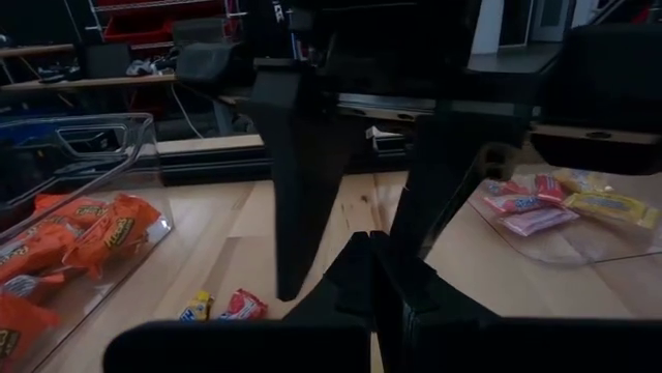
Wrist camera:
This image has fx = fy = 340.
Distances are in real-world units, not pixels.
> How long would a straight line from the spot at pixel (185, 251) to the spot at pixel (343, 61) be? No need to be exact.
236 mm.
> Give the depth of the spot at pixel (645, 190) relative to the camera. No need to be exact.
304 mm.
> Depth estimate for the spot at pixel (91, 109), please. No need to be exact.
2642 mm.
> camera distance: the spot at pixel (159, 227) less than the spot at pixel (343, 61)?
No.
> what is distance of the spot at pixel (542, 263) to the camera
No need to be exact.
236 mm.
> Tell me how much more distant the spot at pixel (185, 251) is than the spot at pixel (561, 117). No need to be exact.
203 mm.
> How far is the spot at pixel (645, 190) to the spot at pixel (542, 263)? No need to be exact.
162 mm.
